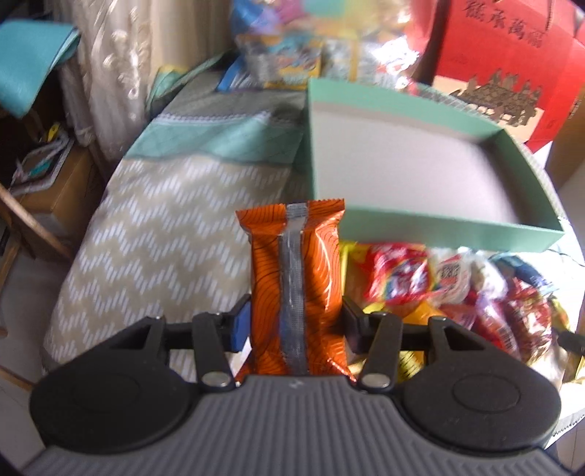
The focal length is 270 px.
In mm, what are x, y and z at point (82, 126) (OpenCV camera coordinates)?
(-505, -257, 463)

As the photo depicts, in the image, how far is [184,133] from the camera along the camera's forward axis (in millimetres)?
347

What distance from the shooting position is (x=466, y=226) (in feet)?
0.769

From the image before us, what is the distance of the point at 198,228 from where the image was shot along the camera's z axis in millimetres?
262

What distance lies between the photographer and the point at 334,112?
38.2 cm

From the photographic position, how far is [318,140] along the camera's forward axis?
0.344 meters

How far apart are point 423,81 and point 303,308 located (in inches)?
22.65

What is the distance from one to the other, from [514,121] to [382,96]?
0.446m

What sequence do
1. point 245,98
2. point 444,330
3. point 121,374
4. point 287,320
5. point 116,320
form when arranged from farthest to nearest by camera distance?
1. point 245,98
2. point 116,320
3. point 287,320
4. point 444,330
5. point 121,374

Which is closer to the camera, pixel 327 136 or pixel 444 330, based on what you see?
pixel 444 330

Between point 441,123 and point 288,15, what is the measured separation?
306 mm

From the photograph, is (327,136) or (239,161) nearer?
(239,161)

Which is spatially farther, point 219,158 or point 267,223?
point 219,158

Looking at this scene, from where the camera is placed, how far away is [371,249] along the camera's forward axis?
0.782 feet

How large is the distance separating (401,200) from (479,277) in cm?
12.8

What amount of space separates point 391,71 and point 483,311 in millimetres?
407

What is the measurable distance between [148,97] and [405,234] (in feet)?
1.730

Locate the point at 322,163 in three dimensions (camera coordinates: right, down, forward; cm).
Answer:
(3.4, -8.6, 32.0)

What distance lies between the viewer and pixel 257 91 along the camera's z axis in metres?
0.409

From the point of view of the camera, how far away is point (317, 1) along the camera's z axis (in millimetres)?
309

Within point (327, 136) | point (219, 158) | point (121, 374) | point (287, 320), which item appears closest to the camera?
point (121, 374)

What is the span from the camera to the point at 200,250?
249 millimetres

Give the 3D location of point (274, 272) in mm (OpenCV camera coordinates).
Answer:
(-9, 17, 122)
